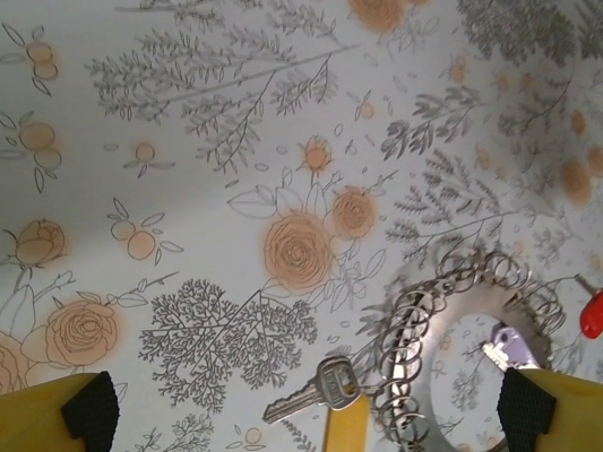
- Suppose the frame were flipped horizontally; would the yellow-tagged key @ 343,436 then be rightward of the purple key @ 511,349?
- yes
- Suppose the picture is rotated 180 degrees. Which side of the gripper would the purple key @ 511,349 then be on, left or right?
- left
